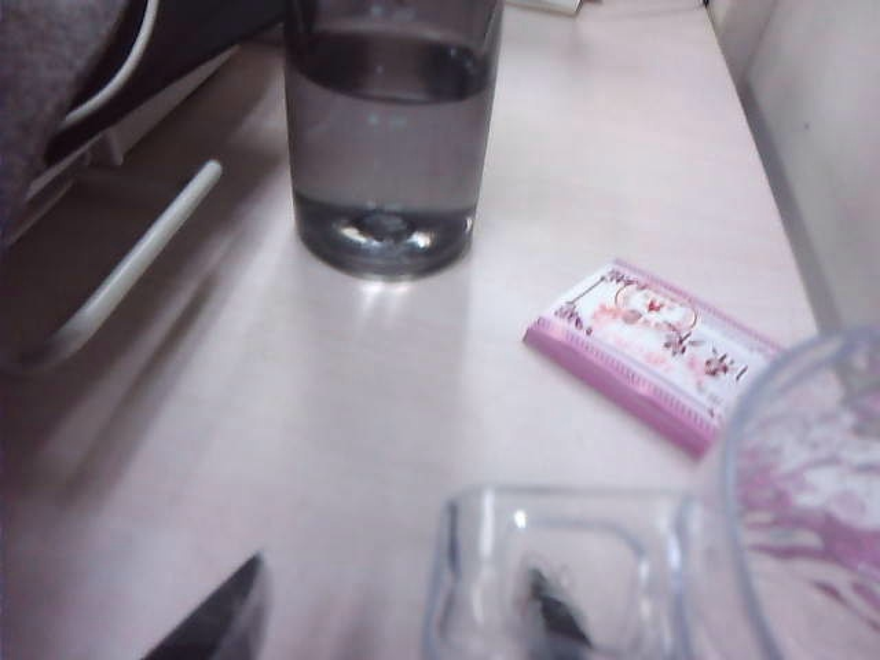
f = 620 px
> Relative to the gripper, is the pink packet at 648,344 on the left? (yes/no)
No.
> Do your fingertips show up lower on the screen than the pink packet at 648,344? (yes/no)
Yes.
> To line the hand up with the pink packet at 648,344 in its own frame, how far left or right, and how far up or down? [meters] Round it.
Right 0.07 meters; down 0.03 meters.
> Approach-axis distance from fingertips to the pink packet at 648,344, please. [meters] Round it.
0.12 meters.
